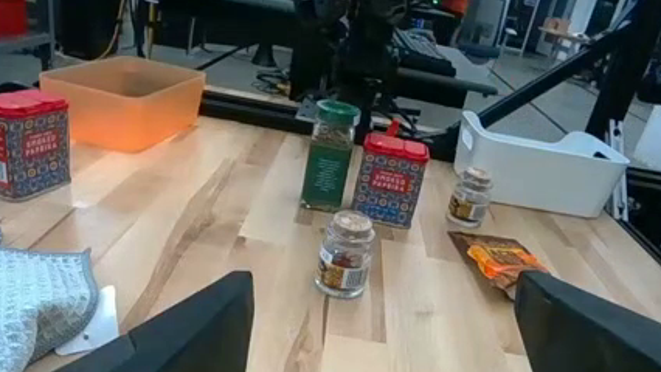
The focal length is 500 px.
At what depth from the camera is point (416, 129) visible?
0.794 m

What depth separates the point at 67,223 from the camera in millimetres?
423

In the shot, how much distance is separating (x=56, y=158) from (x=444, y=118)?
81.4 centimetres

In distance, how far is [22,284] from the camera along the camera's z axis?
30.3cm

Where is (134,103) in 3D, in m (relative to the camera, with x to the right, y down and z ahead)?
(-0.215, -0.091, 0.558)

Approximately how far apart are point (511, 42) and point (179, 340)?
169.95 inches

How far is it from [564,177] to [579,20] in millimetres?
3764

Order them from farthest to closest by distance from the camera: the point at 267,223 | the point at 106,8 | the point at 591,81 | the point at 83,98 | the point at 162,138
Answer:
the point at 106,8 → the point at 591,81 → the point at 162,138 → the point at 83,98 → the point at 267,223

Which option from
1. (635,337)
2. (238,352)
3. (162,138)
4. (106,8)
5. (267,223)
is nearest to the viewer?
(635,337)

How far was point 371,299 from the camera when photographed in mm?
397

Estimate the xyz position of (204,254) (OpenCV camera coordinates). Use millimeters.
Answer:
(-104, 57, 416)

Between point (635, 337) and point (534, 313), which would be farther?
point (534, 313)

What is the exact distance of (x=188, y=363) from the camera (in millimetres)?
71

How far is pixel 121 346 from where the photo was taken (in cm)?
7.0

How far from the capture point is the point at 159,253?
407mm

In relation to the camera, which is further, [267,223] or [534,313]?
[267,223]

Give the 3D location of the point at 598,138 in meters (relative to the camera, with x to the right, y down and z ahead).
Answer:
(0.401, -0.071, 0.743)

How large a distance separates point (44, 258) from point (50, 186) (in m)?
0.135

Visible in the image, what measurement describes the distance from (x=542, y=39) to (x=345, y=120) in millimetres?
3909

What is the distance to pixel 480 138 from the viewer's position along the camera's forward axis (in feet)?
1.991

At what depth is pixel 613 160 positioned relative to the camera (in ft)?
2.001

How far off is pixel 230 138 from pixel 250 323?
597mm

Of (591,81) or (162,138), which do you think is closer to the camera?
(162,138)
